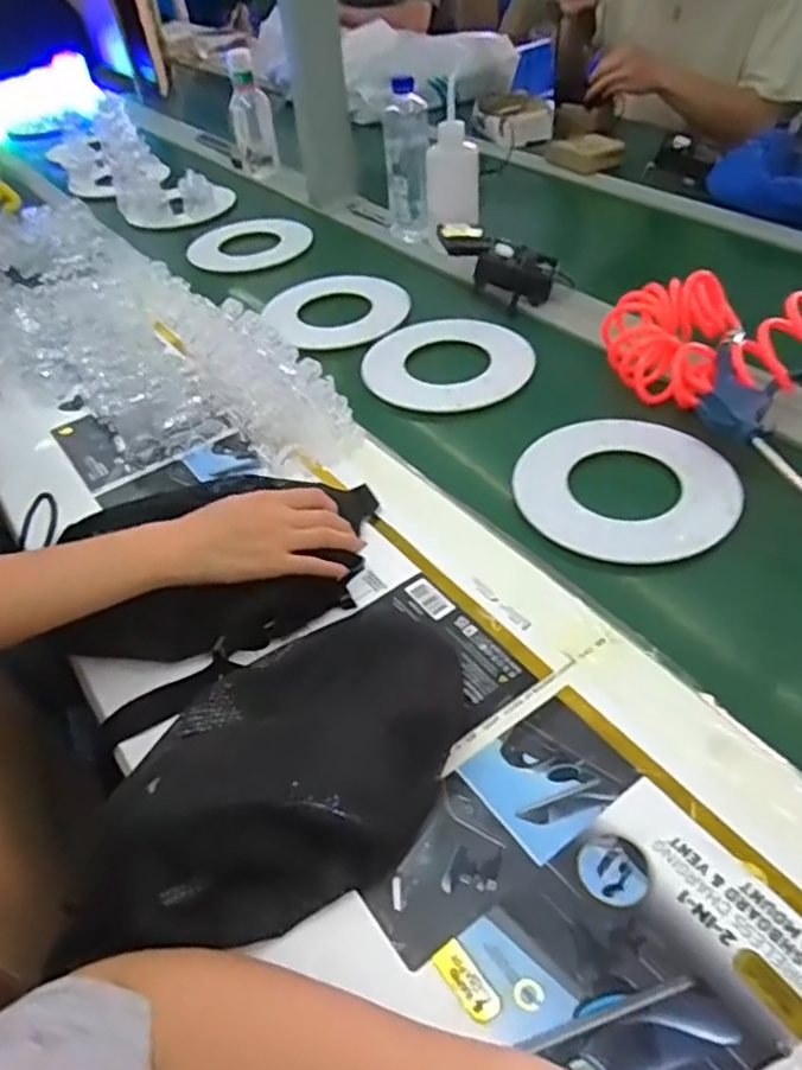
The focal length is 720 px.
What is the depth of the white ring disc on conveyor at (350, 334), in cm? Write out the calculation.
Edge pixels: (268, 323), (410, 297)
Physical size ≈ 18.9 cm
Size in the image = sqrt((410 - 268)^2 + (323 - 297)^2) = 144 px
Distance from the camera = focal length * physical size / size in the image = 720 * 18.9 / 144 = 94.5 cm
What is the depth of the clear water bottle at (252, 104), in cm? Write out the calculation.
Edge pixels: (238, 47), (263, 177)
Physical size ≈ 24.7 cm
Size in the image = sqrt((263 - 238)^2 + (177 - 47)^2) = 132 px
Distance from the camera = focal length * physical size / size in the image = 720 * 24.7 / 132 = 134.7 cm
